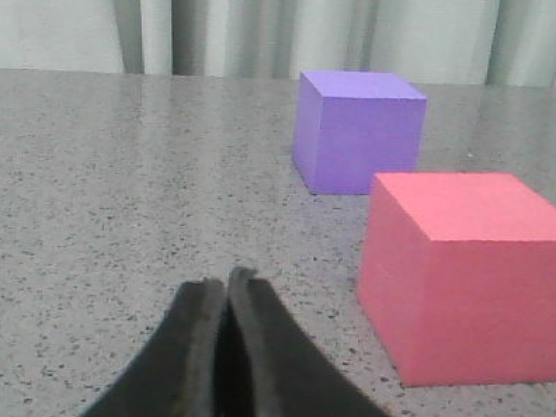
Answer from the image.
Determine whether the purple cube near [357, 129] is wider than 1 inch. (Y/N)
Y
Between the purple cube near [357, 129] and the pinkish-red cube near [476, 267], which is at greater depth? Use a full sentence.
Between the purple cube near [357, 129] and the pinkish-red cube near [476, 267], the one lying at greater depth is the purple cube.
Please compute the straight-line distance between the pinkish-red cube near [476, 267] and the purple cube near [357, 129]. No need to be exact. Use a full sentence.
As the crow flies, the pinkish-red cube near [476, 267] to the purple cube near [357, 129] is 7 inches.
